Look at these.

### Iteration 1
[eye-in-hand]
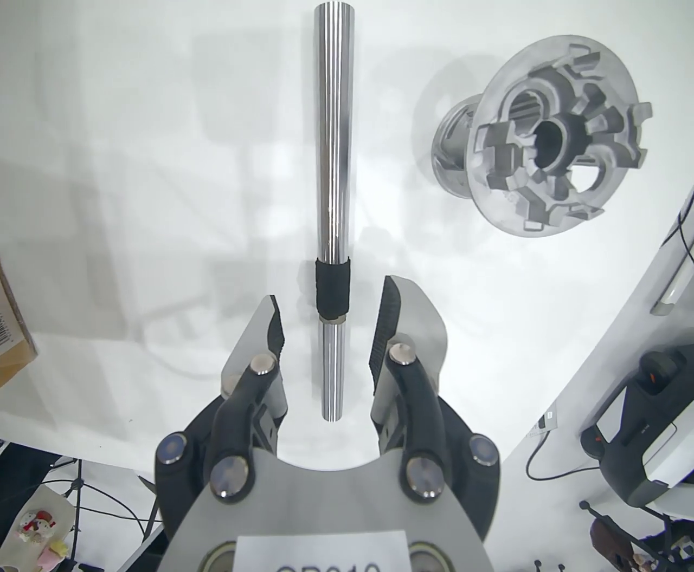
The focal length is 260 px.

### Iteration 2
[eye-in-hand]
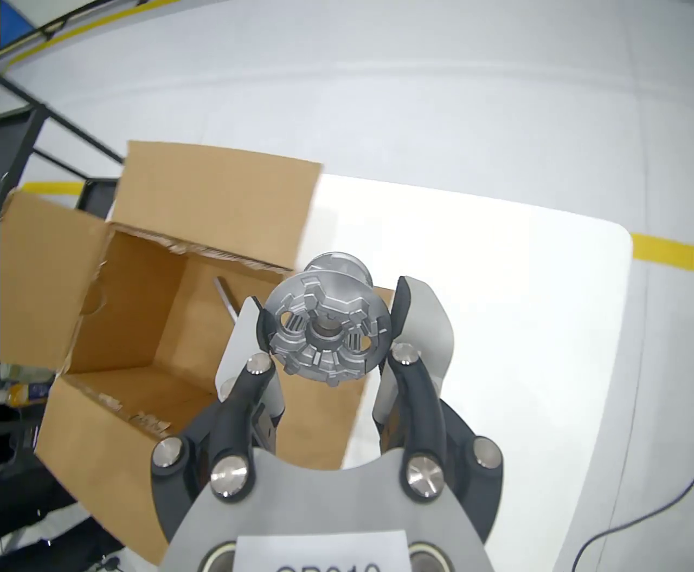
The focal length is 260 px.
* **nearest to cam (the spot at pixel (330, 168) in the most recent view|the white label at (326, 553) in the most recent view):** the white label at (326, 553) in the most recent view
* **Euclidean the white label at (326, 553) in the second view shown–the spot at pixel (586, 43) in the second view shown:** 187.9 cm
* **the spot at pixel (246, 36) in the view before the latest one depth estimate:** 10.2 cm
